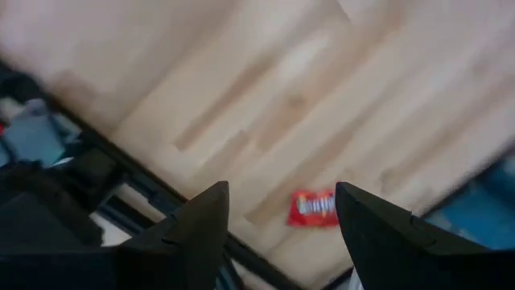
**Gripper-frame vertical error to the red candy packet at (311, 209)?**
13.8 cm down

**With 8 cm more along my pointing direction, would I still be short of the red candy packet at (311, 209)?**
Yes

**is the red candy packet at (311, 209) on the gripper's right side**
Yes

